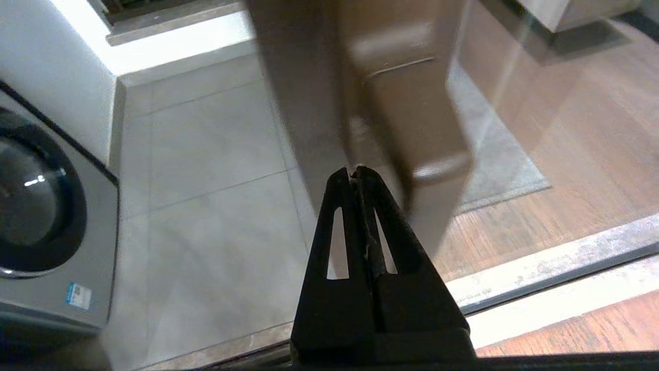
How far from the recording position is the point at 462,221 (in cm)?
110.9

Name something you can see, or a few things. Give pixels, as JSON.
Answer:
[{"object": "blocky wooden handle", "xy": [412, 118]}]
